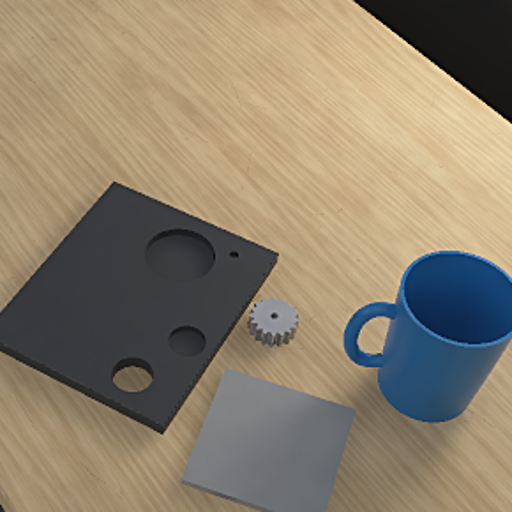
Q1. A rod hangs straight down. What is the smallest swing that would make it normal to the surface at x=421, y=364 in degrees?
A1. 87 degrees.

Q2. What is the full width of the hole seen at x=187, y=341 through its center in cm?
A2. 2.7 cm.

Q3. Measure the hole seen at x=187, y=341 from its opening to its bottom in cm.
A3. 0.6 cm.

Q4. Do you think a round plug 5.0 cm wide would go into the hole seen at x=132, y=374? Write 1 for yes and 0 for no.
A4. 0

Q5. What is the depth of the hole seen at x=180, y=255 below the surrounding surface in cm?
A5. 0.7 cm.

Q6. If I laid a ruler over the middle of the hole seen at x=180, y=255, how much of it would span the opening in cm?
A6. 5.4 cm.

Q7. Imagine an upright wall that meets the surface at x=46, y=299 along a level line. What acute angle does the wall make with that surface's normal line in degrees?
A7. 0 degrees.

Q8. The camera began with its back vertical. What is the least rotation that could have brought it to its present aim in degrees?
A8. 49 degrees.

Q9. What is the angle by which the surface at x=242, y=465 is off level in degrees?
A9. 0 degrees.

